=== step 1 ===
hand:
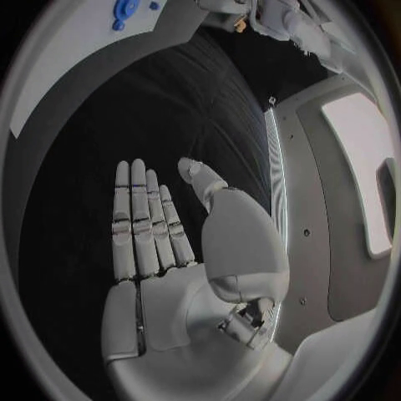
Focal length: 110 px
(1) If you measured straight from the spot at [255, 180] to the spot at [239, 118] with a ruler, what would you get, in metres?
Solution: 0.62 meters or so.
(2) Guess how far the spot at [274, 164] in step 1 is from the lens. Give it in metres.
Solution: 1.43 meters from the camera.
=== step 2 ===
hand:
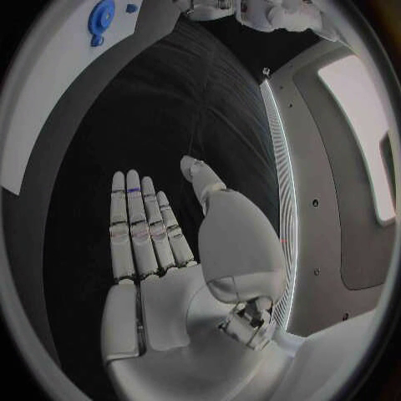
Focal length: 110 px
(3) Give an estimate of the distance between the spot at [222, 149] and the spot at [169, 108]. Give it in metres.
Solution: I'd say 0.43 meters.
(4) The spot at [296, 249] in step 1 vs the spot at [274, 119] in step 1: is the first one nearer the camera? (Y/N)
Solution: Y
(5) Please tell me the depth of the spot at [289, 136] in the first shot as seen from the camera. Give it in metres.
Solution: Close to 1.50 meters.
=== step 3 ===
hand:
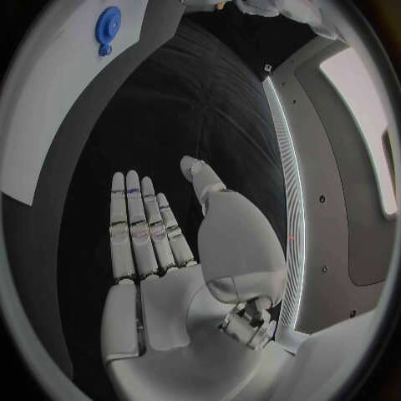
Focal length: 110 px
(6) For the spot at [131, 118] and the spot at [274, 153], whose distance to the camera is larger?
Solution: The spot at [274, 153] is further.
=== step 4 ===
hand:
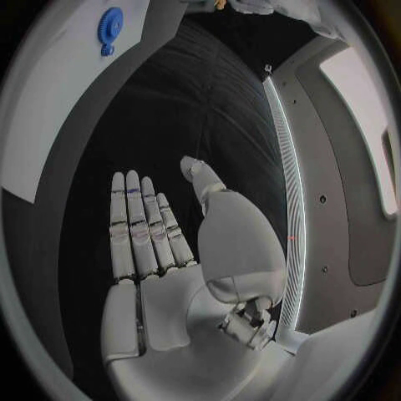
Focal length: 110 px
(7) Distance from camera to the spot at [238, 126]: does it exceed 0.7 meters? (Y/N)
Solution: Y
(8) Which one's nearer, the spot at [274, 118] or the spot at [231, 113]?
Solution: Going with the spot at [231, 113].
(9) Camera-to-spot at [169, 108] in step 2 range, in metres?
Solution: It's about 0.61 meters away.
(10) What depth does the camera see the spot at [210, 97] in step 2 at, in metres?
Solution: Its depth is about 0.81 meters.
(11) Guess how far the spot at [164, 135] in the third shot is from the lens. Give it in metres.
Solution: 0.59 meters from the camera.
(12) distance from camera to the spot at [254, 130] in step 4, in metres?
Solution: Depth: 0.97 meters.
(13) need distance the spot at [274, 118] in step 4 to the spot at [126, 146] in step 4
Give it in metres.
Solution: The distance is about 1.87 meters.
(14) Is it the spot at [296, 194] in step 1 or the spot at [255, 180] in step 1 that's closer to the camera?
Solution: Going with the spot at [255, 180] in step 1.
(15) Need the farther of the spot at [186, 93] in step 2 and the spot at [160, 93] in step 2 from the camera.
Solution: The spot at [186, 93] in step 2 is further away.
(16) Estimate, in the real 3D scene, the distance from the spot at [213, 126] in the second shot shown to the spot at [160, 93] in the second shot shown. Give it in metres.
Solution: My estimate is 0.42 meters.
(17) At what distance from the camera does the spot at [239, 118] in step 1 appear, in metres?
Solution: About 1.13 meters from the camera.
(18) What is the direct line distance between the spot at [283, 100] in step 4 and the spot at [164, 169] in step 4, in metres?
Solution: About 2.32 meters.
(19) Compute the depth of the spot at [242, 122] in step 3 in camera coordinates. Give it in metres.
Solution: The camera is 0.91 meters from the spot at [242, 122] in step 3.
